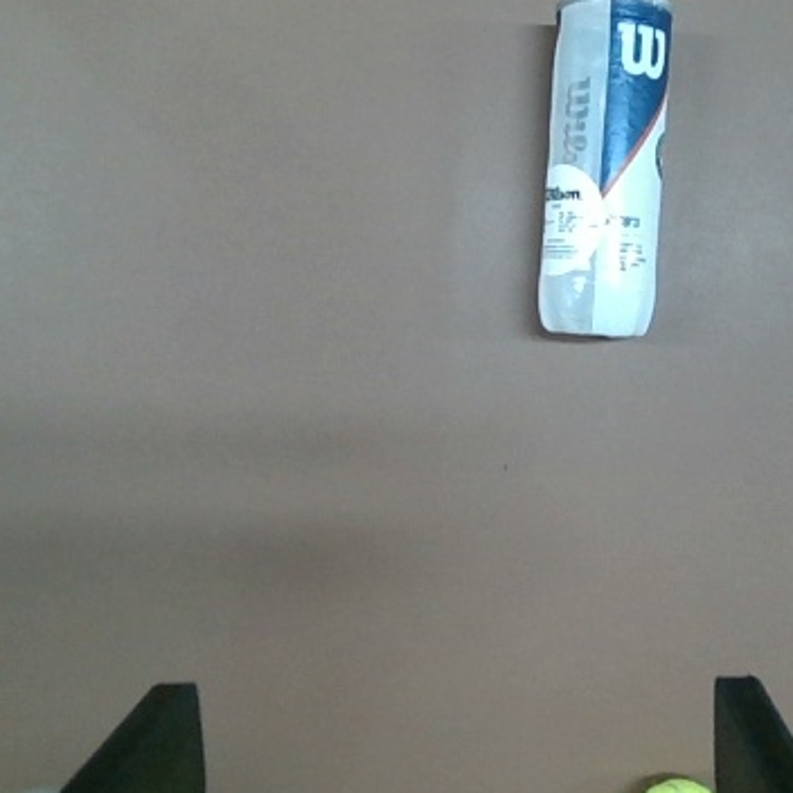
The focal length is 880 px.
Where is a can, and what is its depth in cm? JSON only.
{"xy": [613, 32], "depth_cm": 52.8}
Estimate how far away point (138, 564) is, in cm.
60.9
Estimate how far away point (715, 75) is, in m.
0.600
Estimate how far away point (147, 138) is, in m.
0.585
